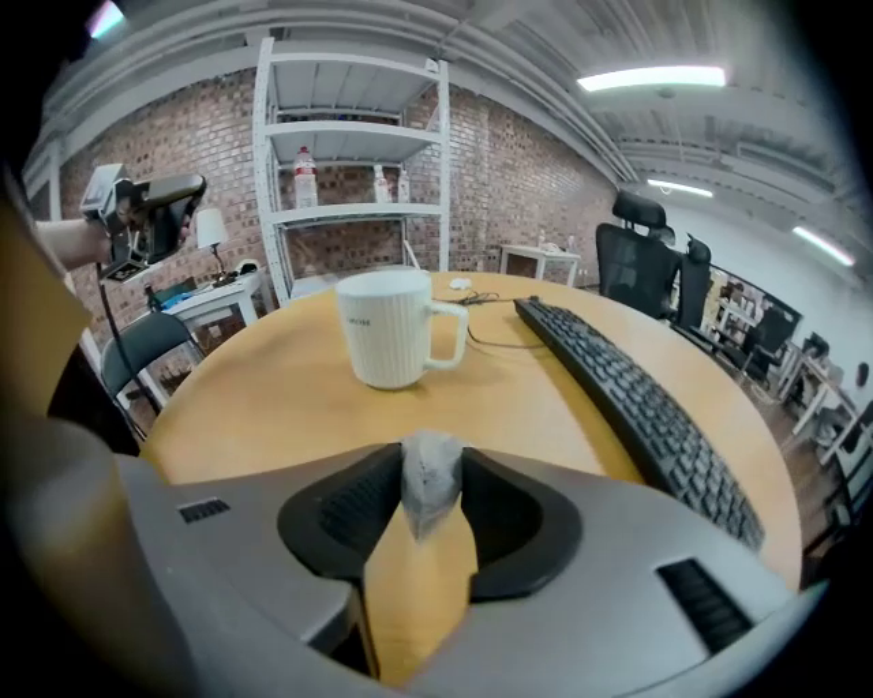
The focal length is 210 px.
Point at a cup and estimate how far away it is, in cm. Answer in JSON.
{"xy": [386, 308], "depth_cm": 16.0}
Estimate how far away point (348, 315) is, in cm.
16.9
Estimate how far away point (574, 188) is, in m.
2.063
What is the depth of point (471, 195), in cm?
159.9
